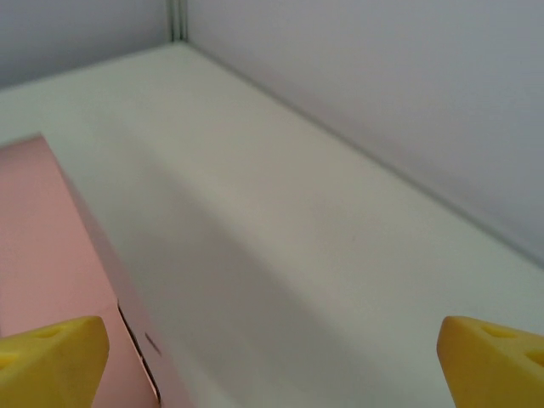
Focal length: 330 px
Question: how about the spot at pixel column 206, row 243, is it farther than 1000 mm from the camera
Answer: no

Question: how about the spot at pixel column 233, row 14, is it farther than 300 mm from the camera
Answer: yes

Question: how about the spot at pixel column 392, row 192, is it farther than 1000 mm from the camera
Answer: no

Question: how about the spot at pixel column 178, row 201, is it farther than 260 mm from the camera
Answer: yes

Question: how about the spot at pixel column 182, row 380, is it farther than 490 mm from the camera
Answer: no

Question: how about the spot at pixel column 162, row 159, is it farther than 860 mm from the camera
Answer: no

